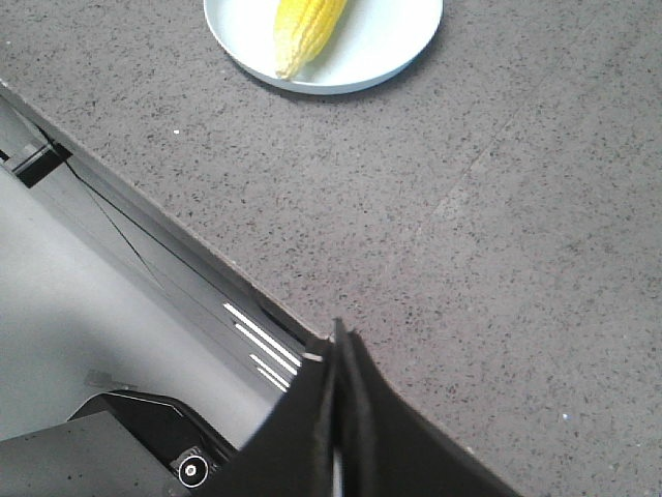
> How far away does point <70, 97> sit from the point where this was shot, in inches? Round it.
approximately 15 inches
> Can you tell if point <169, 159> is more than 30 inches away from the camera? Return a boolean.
false
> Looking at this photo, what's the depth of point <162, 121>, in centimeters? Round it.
approximately 37 centimeters
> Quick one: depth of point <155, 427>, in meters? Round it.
approximately 1.02 meters
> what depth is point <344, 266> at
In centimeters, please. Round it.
approximately 32 centimeters
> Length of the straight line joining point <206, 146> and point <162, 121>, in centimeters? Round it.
approximately 4 centimeters
